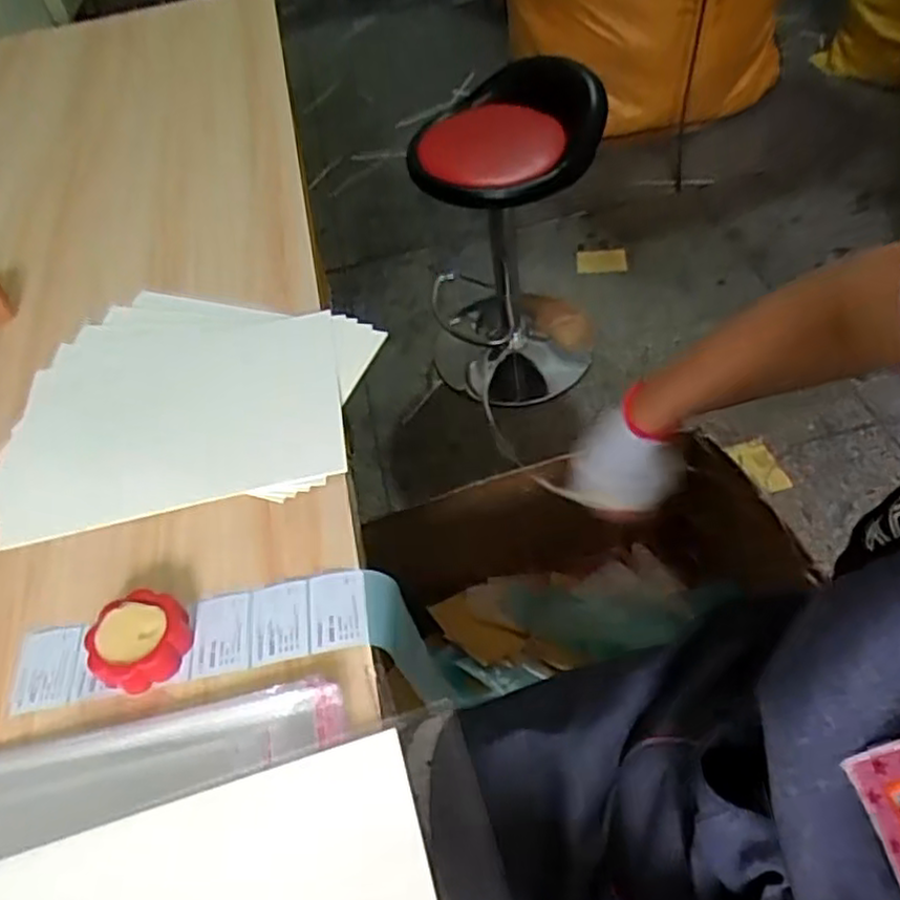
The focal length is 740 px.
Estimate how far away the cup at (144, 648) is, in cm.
50.5
